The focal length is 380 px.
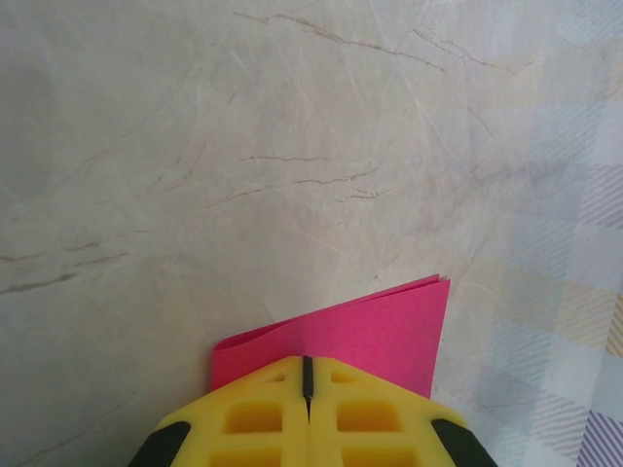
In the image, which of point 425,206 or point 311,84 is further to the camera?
point 425,206

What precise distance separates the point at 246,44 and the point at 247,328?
5.6 centimetres

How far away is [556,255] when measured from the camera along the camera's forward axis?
0.784 ft

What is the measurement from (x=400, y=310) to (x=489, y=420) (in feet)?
0.452

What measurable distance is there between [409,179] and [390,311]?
0.133 ft

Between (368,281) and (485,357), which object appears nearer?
(368,281)

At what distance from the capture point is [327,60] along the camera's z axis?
0.272ft

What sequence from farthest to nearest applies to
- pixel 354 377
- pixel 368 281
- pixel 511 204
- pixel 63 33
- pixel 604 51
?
pixel 604 51 → pixel 511 204 → pixel 368 281 → pixel 354 377 → pixel 63 33

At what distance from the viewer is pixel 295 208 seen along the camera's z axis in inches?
3.33

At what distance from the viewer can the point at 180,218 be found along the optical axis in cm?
6.7

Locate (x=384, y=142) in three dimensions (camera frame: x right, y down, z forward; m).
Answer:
(0.021, -0.025, 0.102)

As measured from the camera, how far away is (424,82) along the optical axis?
109 millimetres

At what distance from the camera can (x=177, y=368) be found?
72 millimetres

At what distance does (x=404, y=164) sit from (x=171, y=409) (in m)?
0.084

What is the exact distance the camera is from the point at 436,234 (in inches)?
5.12

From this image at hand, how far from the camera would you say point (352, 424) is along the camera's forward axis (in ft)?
0.238

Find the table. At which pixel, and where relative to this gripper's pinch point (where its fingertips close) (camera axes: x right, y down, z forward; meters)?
(195, 146), offset (-0.020, -0.051, -0.026)

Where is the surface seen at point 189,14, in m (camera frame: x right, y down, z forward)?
(-0.019, -0.036, 0.062)
